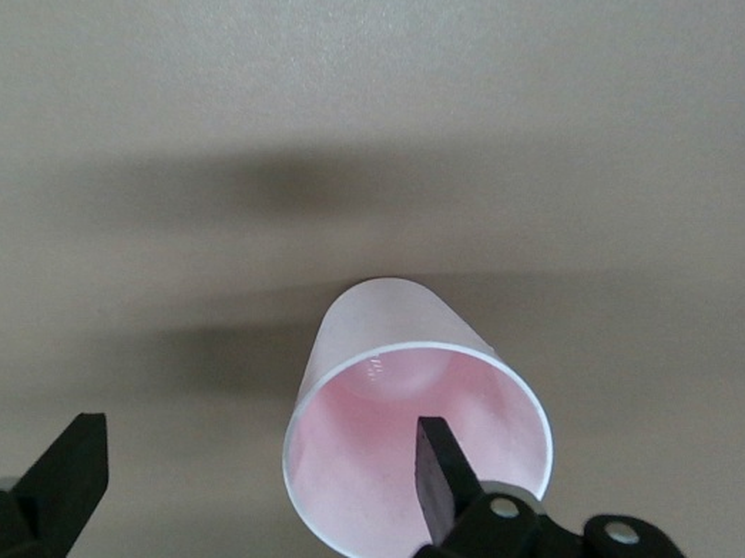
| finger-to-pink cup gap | 10 centimetres |
